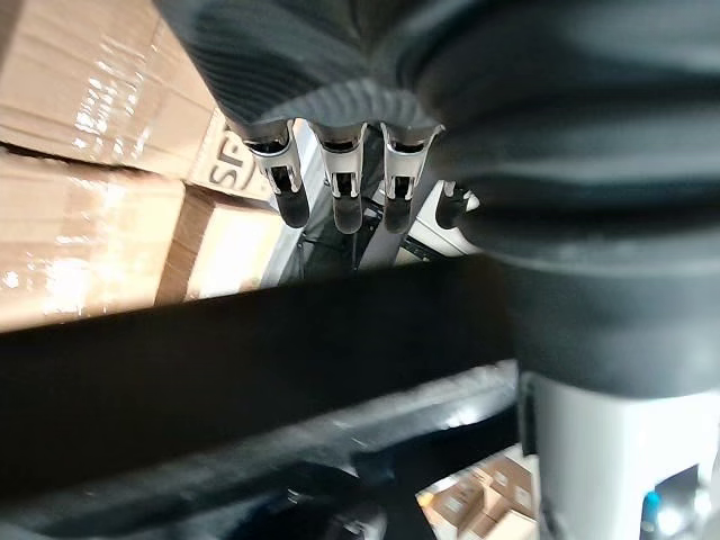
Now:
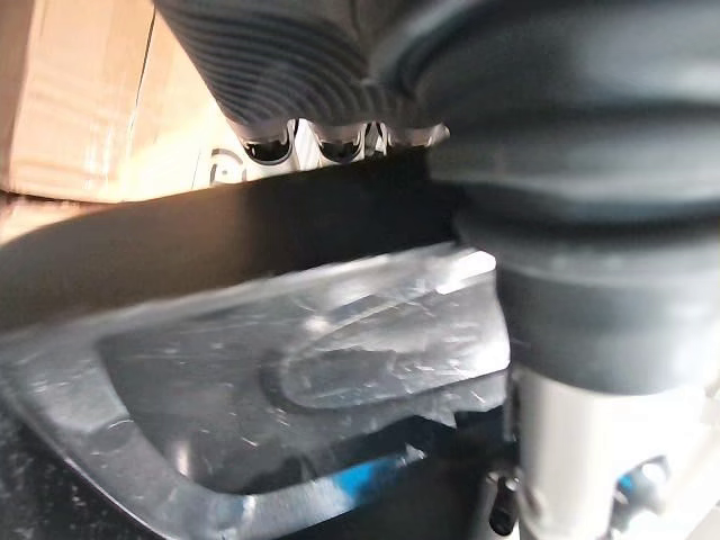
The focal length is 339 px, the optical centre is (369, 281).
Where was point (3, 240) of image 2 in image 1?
out of view
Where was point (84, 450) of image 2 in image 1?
out of view
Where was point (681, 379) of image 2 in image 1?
on the gripper
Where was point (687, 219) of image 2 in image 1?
on the gripper
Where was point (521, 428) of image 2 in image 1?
on the gripper
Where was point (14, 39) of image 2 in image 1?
out of view
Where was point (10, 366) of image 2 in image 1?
out of view
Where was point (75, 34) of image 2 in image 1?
out of view
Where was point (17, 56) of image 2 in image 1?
out of view
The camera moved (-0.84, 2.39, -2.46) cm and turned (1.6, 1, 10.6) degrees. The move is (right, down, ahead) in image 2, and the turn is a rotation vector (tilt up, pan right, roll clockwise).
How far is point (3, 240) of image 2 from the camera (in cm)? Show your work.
Match in image 1: out of view, so can't triangulate
Estimated depth: about 24.7 cm
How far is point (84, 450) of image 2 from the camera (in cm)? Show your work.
Match in image 1: out of view, so can't triangulate
Estimated depth: about 10.4 cm
